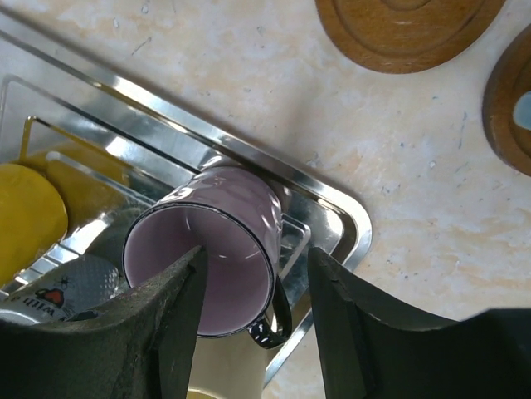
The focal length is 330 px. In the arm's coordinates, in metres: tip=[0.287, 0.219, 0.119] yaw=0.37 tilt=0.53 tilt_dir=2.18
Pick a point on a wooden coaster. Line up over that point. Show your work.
Wooden coaster: pixel (392, 36)
Where the gripper would land: (278, 182)
Gap right in the picture ~ 0.068 m
Gap up in the picture ~ 0.097 m
Picture right, in the arm's axes = (cos(yaw), sin(yaw)) = (cos(0.37), sin(0.37)) = (0.932, 0.362)
Picture up, in the arm's axes = (-sin(yaw), cos(yaw)) = (-0.362, 0.932)
Move = gap right * picture right + gap up * picture up = 0.068 * (0.932, 0.362) + 0.097 * (-0.362, 0.932) = (0.028, 0.115) m
Target = tip + move = (0.287, 0.219) + (0.028, 0.115) = (0.315, 0.334) m
Distance to move = sqrt(0.028**2 + 0.115**2) = 0.118 m
Lined up before the move (within 0.02 m)? 0.118 >= 0.02, so no
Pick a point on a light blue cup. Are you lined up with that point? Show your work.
Light blue cup: pixel (523, 110)
Where the gripper would land: (278, 182)
Gap right in the picture ~ 0.112 m
Gap up in the picture ~ 0.060 m
Picture right, in the arm's axes = (cos(yaw), sin(yaw)) = (cos(0.37), sin(0.37)) = (0.932, 0.362)
Picture up, in the arm's axes = (-sin(yaw), cos(yaw)) = (-0.362, 0.932)
Move = gap right * picture right + gap up * picture up = 0.112 * (0.932, 0.362) + 0.060 * (-0.362, 0.932) = (0.083, 0.096) m
Target = tip + move = (0.287, 0.219) + (0.083, 0.096) = (0.370, 0.315) m
Distance to move = sqrt(0.083**2 + 0.096**2) = 0.127 m
Lined up (within 0.02 m)? 0.127 >= 0.02, so no
